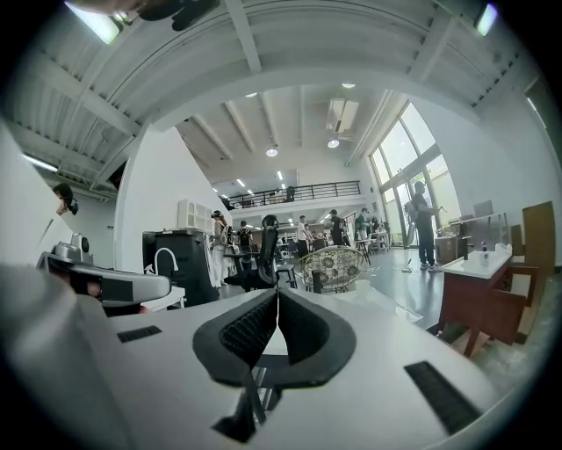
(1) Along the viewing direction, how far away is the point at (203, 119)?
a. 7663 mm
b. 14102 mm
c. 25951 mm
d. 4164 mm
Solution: d. 4164 mm
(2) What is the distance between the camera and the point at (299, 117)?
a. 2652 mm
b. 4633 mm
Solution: b. 4633 mm
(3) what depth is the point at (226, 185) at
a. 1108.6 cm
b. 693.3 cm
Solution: b. 693.3 cm
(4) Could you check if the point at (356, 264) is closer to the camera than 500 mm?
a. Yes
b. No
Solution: b. No
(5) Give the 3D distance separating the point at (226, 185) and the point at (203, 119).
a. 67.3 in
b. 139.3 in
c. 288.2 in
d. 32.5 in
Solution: b. 139.3 in
